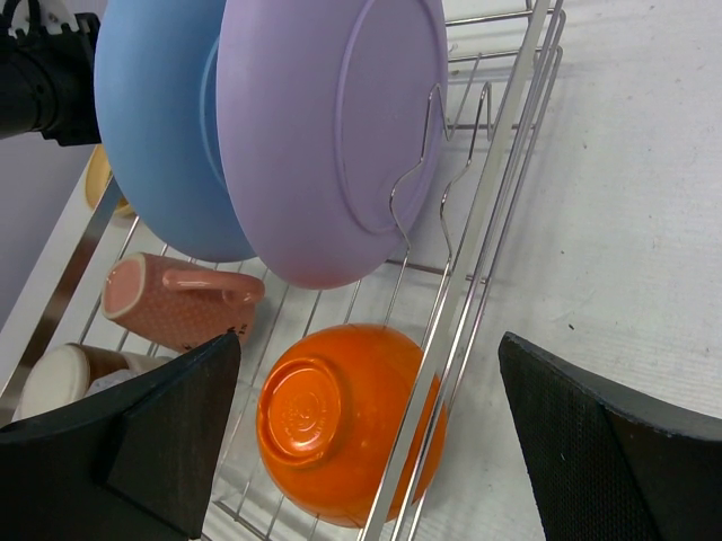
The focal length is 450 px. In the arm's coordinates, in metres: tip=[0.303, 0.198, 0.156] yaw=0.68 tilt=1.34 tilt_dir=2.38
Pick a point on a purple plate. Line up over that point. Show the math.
Purple plate: at (327, 81)
Where the gripper would land: (487, 395)
Offset right in the image ≈ -0.002 m
Offset up in the image ≈ 0.093 m
Image right, in the arm's axes = (cos(yaw), sin(yaw)) = (cos(0.68), sin(0.68)) = (0.778, 0.629)
Image up, in the arm's axes = (-sin(yaw), cos(yaw)) = (-0.629, 0.778)
Move = offset right × image right + offset up × image up = -0.002 × (0.778, 0.629) + 0.093 × (-0.629, 0.778) = (-0.060, 0.071) m
New position = tip + move = (0.303, 0.198) + (-0.060, 0.071) = (0.243, 0.269) m
Length of the move = √((-0.060)² + 0.071²) = 0.093 m
Already lined up (within 0.02 m)? 0.093 ≥ 0.02, so no
